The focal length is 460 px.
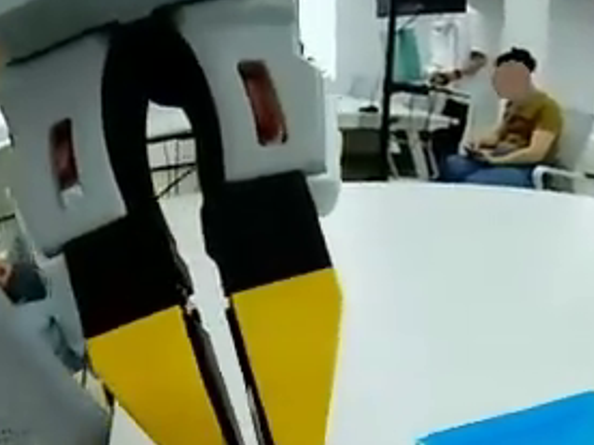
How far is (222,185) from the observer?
0.088 meters

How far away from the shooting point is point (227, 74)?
3.83 inches

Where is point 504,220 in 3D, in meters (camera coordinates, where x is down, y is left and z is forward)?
(-0.019, -0.296, 0.614)

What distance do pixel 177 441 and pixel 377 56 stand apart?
14.910ft

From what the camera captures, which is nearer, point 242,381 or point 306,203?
point 306,203

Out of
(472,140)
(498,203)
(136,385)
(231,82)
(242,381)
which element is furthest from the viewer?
(472,140)

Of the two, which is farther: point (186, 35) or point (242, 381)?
point (242, 381)

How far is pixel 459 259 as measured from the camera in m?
0.468

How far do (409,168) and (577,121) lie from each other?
0.914 meters

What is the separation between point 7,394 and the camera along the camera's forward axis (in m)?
0.185

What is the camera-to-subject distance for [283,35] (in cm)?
10.3

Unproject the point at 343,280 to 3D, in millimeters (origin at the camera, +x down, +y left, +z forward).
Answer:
(53, -42, 411)

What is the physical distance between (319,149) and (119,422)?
0.225 m

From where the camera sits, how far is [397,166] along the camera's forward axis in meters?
2.412

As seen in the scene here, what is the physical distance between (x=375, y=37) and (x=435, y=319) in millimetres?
4314

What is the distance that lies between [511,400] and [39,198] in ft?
0.922

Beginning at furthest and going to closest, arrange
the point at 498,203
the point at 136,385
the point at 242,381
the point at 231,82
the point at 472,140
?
the point at 472,140, the point at 498,203, the point at 242,381, the point at 231,82, the point at 136,385

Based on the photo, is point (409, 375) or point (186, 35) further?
point (409, 375)

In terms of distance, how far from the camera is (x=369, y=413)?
0.809ft

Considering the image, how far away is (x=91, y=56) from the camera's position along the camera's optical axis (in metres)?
0.101

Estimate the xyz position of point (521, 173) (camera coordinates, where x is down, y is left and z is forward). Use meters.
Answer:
(-0.275, -0.959, 1.823)

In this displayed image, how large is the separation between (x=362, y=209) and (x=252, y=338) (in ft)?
1.813

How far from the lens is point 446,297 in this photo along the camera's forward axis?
1.264 feet
